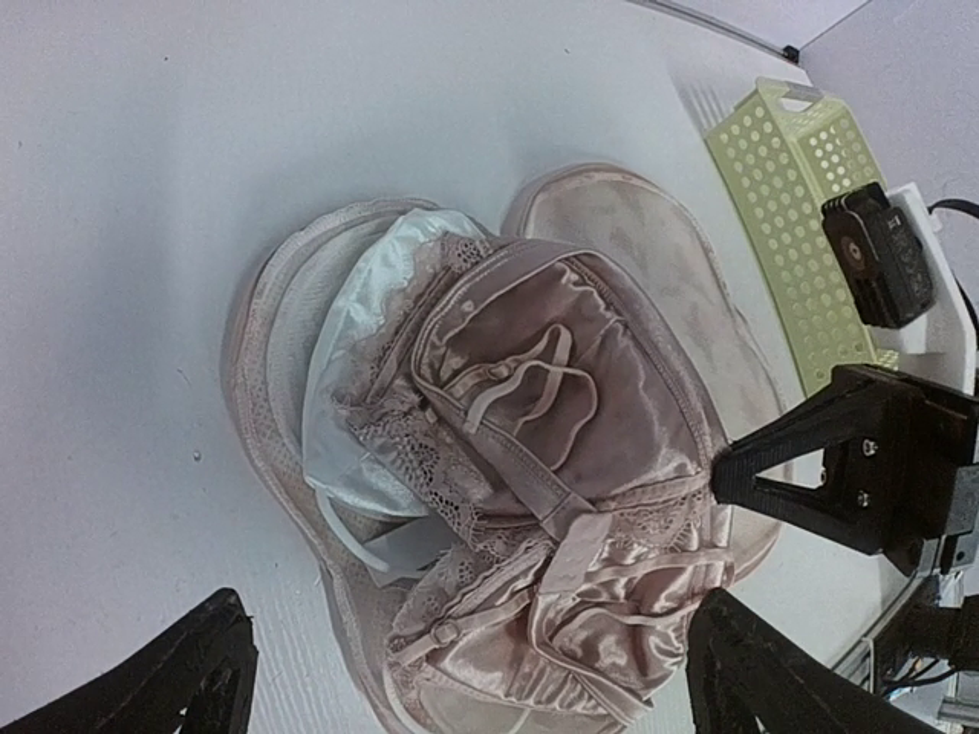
The picture puts the bra seen at [568, 383] at a depth of 20.3cm.
The horizontal offset in the image from the tool tip to the bra seen at [568, 383] is 3.7cm to the right.
